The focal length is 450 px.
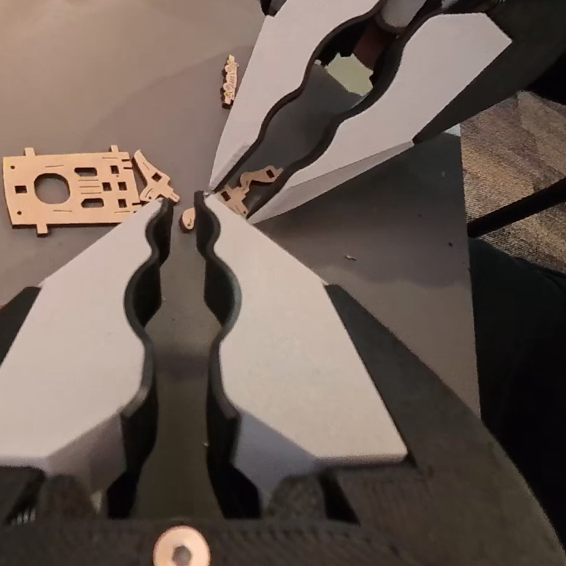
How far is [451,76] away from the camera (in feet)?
0.519

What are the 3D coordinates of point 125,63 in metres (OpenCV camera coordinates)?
(-0.072, -0.099, 0.185)

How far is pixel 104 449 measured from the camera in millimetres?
66

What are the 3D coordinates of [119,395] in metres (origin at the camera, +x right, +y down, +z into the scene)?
(-0.027, 0.018, 0.069)

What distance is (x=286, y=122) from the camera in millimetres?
232

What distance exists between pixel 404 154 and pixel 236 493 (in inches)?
8.17

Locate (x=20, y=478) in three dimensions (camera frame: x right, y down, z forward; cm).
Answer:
(-3.6, 2.6, 5.6)

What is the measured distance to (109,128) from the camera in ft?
0.557

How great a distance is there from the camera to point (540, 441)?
241mm

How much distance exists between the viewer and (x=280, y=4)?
0.147 metres

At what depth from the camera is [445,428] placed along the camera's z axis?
76 millimetres

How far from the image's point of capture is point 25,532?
0.048 metres

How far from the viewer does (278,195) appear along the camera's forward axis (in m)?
0.169
